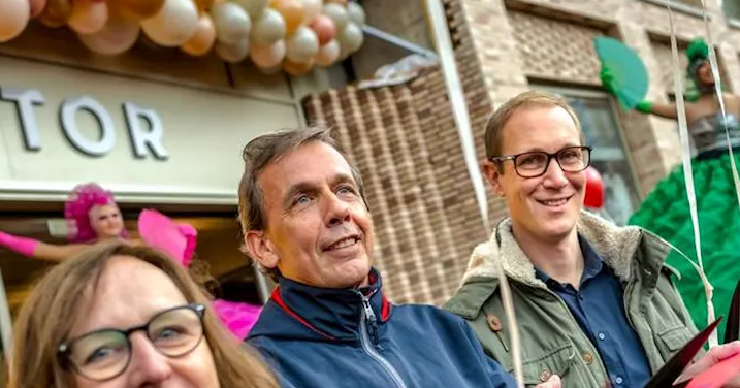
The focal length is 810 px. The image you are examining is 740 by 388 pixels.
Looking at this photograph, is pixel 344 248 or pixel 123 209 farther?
pixel 123 209

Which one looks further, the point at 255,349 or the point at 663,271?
the point at 663,271

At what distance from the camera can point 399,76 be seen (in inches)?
252

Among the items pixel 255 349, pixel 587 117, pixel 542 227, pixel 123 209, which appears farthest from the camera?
pixel 587 117

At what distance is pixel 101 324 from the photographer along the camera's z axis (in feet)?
3.54

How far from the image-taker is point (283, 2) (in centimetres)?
526

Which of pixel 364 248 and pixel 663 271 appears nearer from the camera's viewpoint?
pixel 364 248

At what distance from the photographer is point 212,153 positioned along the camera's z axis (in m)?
5.57

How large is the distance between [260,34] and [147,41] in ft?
2.53

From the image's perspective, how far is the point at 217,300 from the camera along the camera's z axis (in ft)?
12.1

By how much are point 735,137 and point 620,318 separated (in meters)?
2.71

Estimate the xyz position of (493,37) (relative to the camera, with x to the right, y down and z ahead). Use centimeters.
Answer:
(107, -134, 705)

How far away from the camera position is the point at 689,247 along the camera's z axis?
11.8ft

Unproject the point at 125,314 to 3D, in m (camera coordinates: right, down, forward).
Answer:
(-0.32, 0.16, 1.09)

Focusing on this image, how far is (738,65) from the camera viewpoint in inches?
446

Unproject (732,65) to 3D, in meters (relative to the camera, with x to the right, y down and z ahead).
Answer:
(5.05, -1.79, 11.15)

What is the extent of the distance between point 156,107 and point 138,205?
0.66 m

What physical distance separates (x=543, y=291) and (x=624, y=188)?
7281mm

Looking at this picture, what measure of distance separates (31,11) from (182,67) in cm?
165

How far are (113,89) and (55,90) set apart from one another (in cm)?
38

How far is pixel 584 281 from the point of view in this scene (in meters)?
1.87

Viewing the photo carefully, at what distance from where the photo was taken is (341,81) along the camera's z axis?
22.4 feet

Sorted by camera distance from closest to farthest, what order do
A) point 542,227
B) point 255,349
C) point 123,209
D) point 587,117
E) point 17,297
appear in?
point 255,349
point 542,227
point 17,297
point 123,209
point 587,117
